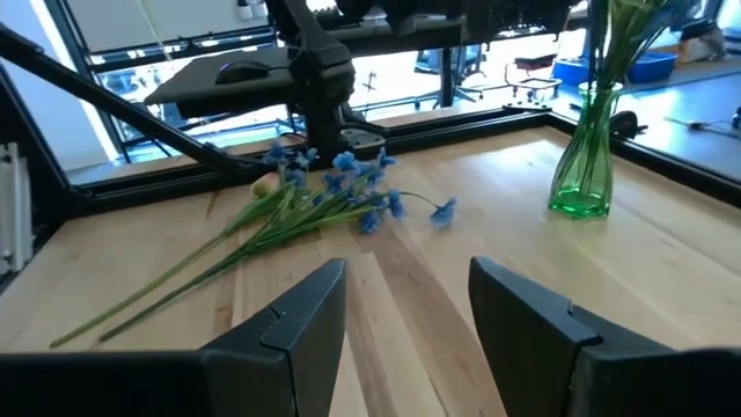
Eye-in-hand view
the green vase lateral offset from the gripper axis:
Right 20.0 cm
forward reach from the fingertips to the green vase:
27.7 cm
